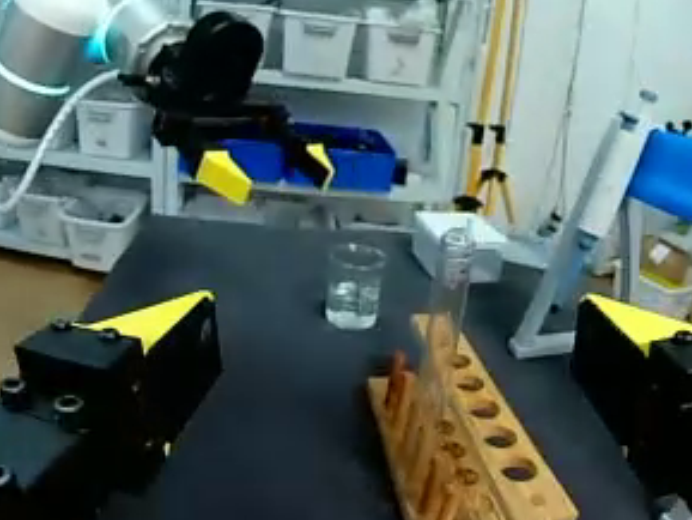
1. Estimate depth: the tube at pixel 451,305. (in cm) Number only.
28.6
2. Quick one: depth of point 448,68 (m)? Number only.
2.203
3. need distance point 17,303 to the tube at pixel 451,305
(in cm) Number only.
200.3
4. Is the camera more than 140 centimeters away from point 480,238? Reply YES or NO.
NO.
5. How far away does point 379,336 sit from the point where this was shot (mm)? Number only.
568
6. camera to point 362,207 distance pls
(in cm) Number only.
248.9
